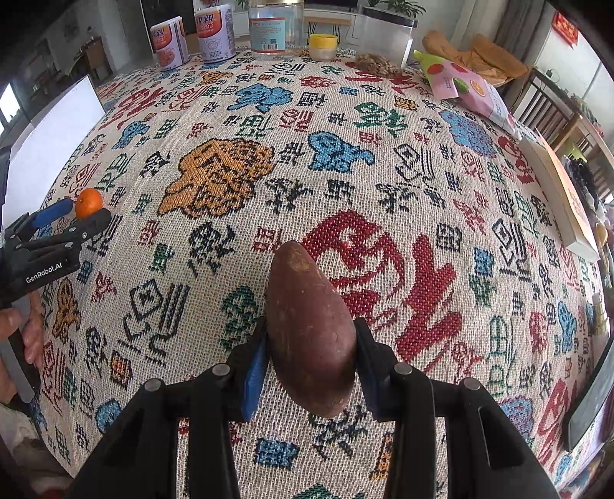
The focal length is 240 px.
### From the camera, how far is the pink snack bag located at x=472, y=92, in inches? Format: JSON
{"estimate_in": 8.5}

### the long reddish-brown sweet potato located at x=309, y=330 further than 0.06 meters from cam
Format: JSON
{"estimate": true}

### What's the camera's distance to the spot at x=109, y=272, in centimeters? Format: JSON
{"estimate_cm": 13.3}

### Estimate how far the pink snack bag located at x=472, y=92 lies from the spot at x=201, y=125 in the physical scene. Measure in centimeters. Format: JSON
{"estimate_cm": 37.1}

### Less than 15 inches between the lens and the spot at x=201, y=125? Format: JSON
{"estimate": true}

